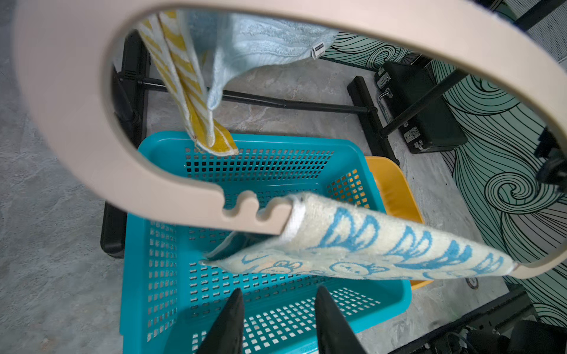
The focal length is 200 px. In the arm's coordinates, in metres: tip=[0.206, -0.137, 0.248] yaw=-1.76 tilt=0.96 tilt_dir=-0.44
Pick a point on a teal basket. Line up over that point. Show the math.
Teal basket: pixel (176, 293)
Where the gripper would land: (226, 285)
Gap right in the picture ≈ -0.068 m
Gap up in the picture ≈ -0.008 m
Picture right, in the arm's axes = (cos(yaw), sin(yaw)) = (cos(-1.76), sin(-1.76)) = (-0.188, -0.982)
Picture up, in the arm's axes = (-sin(yaw), cos(yaw)) = (0.982, -0.188)
Move = gap right × picture right + gap up × picture up = -0.068 × (-0.188, -0.982) + (-0.008) × (0.982, -0.188) = (0.005, 0.068) m
Target = tip + move = (0.206, -0.137) + (0.005, 0.068) = (0.211, -0.069) m
Length of the move = √(0.005² + 0.068²) = 0.068 m
Lined up to begin with (within 0.02 m)? 0.068 ≥ 0.02, so no
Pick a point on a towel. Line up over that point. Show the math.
Towel: pixel (339, 240)
Where the gripper would land: (226, 285)
Gap right in the picture ≈ 0.031 m
Gap up in the picture ≈ 0.023 m
Picture right, in the arm's axes = (cos(yaw), sin(yaw)) = (cos(-1.76), sin(-1.76)) = (-0.188, -0.982)
Picture up, in the arm's axes = (-sin(yaw), cos(yaw)) = (0.982, -0.188)
Move = gap right × picture right + gap up × picture up = 0.031 × (-0.188, -0.982) + 0.023 × (0.982, -0.188) = (0.017, -0.035) m
Target = tip + move = (0.206, -0.137) + (0.017, -0.035) = (0.223, -0.172) m
Length of the move = √(0.017² + (-0.035)²) = 0.039 m
Lined up to begin with (within 0.02 m)? 0.039 ≥ 0.02, so no
